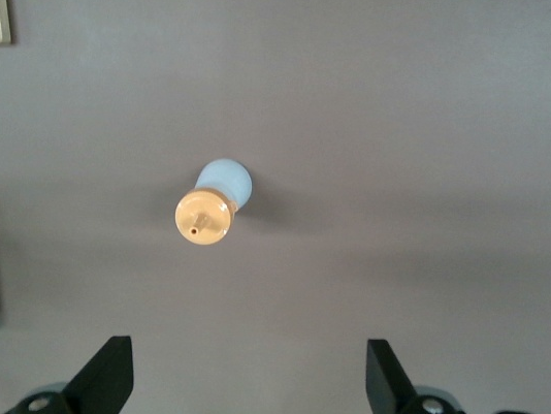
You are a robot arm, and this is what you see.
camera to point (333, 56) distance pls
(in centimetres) Its depth is about 48.5 cm.
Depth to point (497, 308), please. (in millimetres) The camera is 557 mm from point (497, 308).
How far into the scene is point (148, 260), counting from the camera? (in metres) Roughly 0.569 m from the viewpoint.
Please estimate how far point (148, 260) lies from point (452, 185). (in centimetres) That's roughly 42.8 cm.
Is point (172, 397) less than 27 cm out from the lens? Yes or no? no
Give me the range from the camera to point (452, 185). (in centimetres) Approximately 51.6 cm.
